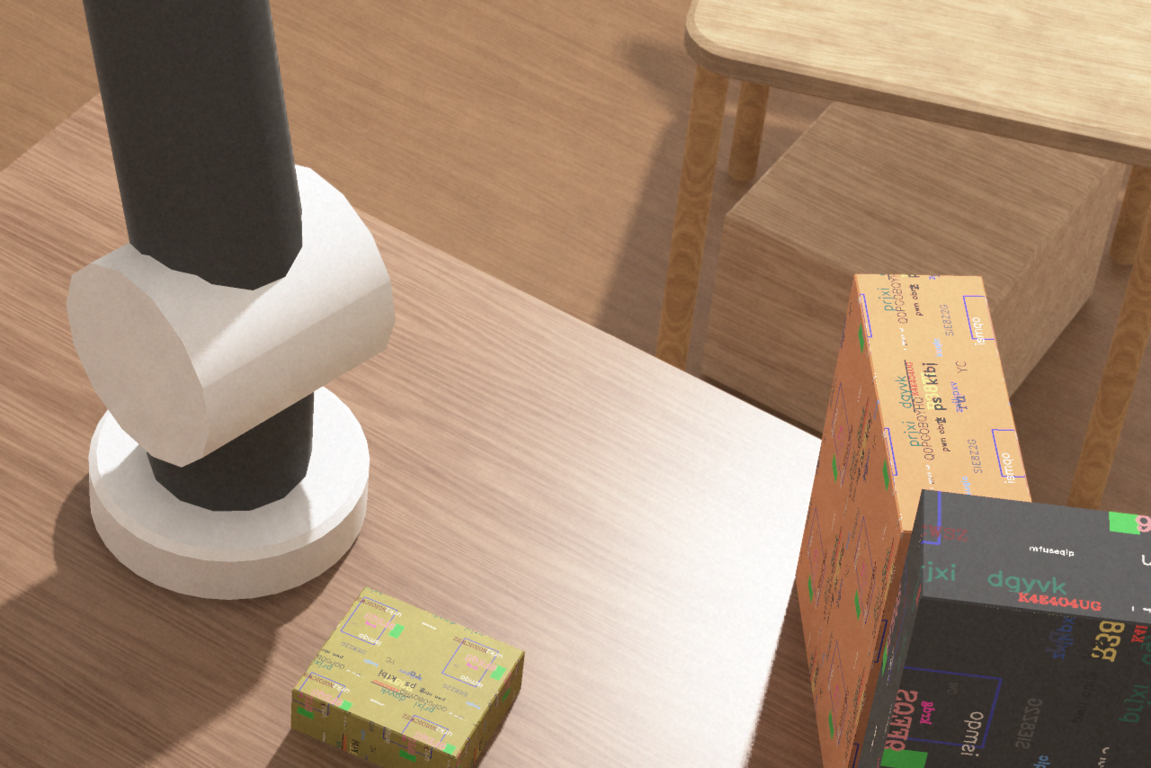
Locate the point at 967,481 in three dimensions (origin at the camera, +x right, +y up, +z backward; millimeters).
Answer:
(165, -41, -1360)

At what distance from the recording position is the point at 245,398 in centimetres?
145.8

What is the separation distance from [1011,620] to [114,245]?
0.696 metres

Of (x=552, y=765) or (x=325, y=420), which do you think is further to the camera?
(x=325, y=420)

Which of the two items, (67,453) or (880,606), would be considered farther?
(67,453)

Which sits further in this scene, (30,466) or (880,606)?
(30,466)

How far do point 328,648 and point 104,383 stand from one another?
0.162 m

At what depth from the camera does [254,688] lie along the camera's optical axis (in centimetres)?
151.0

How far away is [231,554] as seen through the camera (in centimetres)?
152.4

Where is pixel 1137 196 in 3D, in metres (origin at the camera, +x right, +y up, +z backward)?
(0.534, 0.178, -3.068)

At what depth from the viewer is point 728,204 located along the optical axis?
3.143 metres

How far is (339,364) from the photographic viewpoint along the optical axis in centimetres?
150.1

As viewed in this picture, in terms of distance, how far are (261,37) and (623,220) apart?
171.8 centimetres

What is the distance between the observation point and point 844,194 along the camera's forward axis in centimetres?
285.9

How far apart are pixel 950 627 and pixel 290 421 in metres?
0.440

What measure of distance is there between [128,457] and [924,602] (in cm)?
52.2

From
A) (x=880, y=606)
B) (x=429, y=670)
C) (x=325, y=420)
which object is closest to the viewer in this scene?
(x=880, y=606)

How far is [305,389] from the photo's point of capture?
4.902 ft

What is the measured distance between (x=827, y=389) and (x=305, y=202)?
1448 mm

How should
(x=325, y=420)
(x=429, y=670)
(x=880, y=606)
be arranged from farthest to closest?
(x=325, y=420) → (x=429, y=670) → (x=880, y=606)

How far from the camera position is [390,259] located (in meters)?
1.728

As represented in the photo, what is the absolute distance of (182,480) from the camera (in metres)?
1.533

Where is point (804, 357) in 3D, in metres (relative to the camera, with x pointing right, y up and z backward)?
(0.204, 0.024, -2.880)
